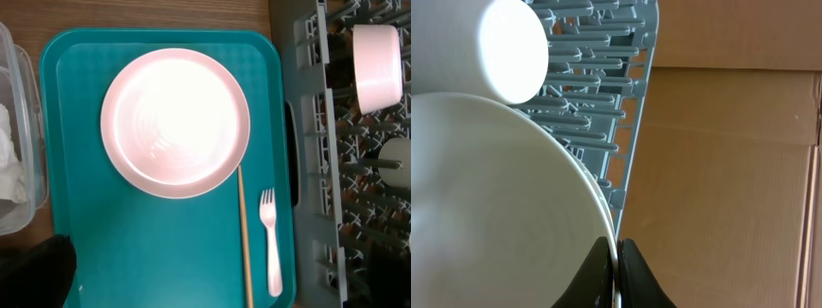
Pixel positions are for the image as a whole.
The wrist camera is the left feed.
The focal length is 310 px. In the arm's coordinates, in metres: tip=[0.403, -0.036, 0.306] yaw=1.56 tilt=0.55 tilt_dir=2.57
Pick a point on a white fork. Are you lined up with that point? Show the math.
White fork: pixel (270, 241)
Where the gripper would land: (144, 169)
Gap right in the picture ≈ 0.173 m
Gap up in the picture ≈ -0.104 m
Picture right, in the arm's axes = (cos(yaw), sin(yaw)) = (cos(1.56), sin(1.56)) = (0.011, 1.000)
Picture up, in the arm's axes = (-sin(yaw), cos(yaw)) = (-1.000, 0.011)
Move = gap right * picture right + gap up * picture up = 0.173 * (0.011, 1.000) + (-0.104) * (-1.000, 0.011) = (0.106, 0.172) m
New position = tip + move = (0.403, -0.036) + (0.106, 0.172) = (0.509, 0.136) m
Length of the move = sqrt(0.106^2 + 0.172^2) = 0.202 m
Lined up (within 0.02 m)? 0.202 >= 0.02, so no
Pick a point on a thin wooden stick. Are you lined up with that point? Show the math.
Thin wooden stick: pixel (244, 236)
Where the gripper would land: (144, 169)
Gap right in the picture ≈ 0.133 m
Gap up in the picture ≈ -0.094 m
Picture right, in the arm's axes = (cos(yaw), sin(yaw)) = (cos(1.56), sin(1.56)) = (0.011, 1.000)
Picture up, in the arm's axes = (-sin(yaw), cos(yaw)) = (-1.000, 0.011)
Move = gap right * picture right + gap up * picture up = 0.133 * (0.011, 1.000) + (-0.094) * (-1.000, 0.011) = (0.095, 0.132) m
New position = tip + move = (0.403, -0.036) + (0.095, 0.132) = (0.498, 0.096) m
Length of the move = sqrt(0.095^2 + 0.132^2) = 0.163 m
Lined up (within 0.02 m)? 0.163 >= 0.02, so no
